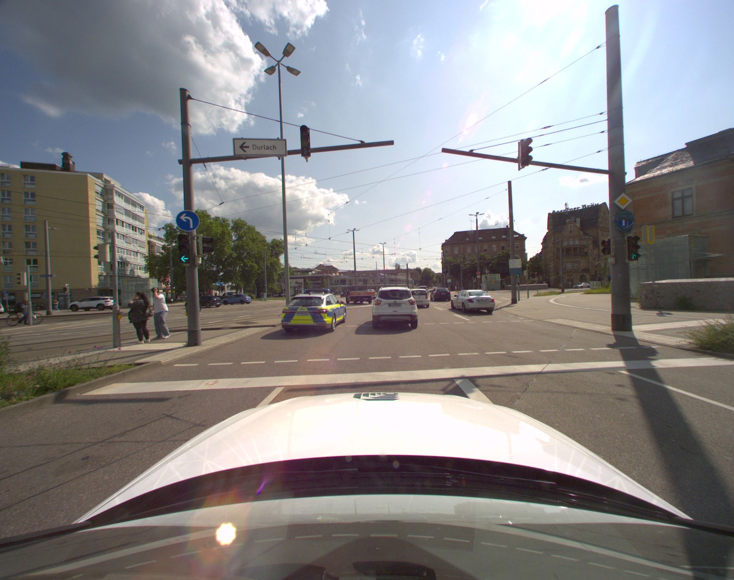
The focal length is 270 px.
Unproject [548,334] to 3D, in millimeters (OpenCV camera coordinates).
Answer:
(5804, 1487, 9024)

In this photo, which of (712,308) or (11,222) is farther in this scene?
(11,222)

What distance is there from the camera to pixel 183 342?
8.47 m

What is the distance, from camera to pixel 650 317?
11.2 meters

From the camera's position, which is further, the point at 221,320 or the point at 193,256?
the point at 193,256

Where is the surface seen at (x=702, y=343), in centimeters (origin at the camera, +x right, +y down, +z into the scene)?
(779, 129, 647)

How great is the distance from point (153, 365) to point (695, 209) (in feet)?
126

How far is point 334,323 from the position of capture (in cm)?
1073

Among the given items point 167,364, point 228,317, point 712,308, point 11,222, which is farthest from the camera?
point 11,222

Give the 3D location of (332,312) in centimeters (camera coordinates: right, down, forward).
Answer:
(-146, 87, 1018)

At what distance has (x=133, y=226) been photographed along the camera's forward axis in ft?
194

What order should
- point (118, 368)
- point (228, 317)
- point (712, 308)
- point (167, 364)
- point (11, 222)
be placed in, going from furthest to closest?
point (11, 222)
point (228, 317)
point (712, 308)
point (167, 364)
point (118, 368)

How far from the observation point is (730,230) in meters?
22.3

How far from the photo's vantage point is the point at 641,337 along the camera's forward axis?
807 cm

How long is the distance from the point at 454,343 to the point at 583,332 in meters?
5.14

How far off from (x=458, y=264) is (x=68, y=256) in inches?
3283

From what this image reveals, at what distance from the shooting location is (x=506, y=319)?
13279mm

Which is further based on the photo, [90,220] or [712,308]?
[90,220]

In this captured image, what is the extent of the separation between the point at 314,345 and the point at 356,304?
20106mm

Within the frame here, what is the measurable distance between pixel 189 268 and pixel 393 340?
68.8m

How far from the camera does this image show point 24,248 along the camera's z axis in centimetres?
4476

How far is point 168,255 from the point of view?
5594cm

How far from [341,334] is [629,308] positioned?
51.1 feet
